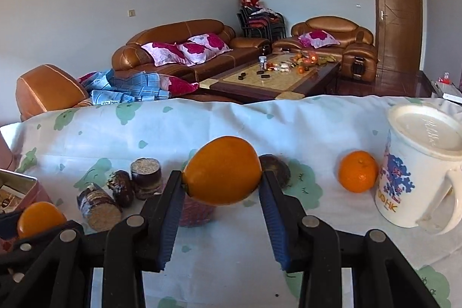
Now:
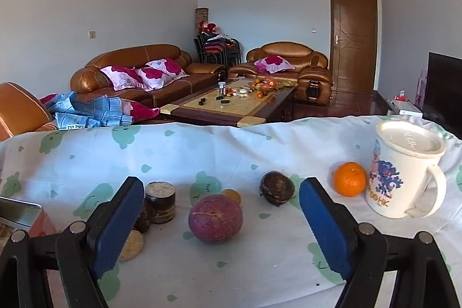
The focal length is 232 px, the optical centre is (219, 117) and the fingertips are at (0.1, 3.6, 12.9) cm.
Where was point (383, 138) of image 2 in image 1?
[394, 127]
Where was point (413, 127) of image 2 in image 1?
[440, 116]
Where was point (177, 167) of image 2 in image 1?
[171, 143]
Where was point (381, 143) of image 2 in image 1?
[392, 133]
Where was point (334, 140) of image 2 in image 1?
[347, 123]
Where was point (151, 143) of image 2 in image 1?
[149, 120]
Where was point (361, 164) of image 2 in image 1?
[373, 155]
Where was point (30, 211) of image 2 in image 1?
[29, 184]
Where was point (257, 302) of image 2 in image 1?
[206, 297]
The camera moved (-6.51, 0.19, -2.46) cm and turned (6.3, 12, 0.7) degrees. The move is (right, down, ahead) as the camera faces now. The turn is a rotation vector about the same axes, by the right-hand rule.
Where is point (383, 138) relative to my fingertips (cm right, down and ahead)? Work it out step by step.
In image 1: (394, 127)
Lens distortion: too large to triangulate
Depth ≈ 20.3 cm
Right of the camera ≈ 17.6 cm
Down from the camera ≈ 2.2 cm
Offset = (right, down, depth) - fingertips = (17.6, 2.2, 20.3) - (0.1, 3.6, 12.9) = (17.5, -1.4, 7.4) cm
Between the fingers? no
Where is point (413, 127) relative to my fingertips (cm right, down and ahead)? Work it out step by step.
In image 1: (440, 116)
Lens distortion: significant, but it mostly cancels in the depth
With the camera's turn undone = (440, 116) rotated by (-6.3, -12, -0.7) degrees = (363, 138)
Shift in x = 363 - 413 = -50 px
Pixels from centre = 363 - 219 = 144 px
Depth = (focal length × move right - pixels from centre × move ahead) / shift = (232 × (-6.51) - 144 × (-2.46)) / (-50) = (-1510.32 - (-354.24)) / (-50) = -1156.08 / (-50) = 23.1 cm
Right of the camera ≈ 26.2 cm
Down from the camera ≈ 1.4 cm
Offset = (right, down, depth) - fingertips = (26.2, 1.4, 23.1) - (0.1, 3.6, 12.9) = (26.1, -2.2, 10.2) cm
Between the fingers? no
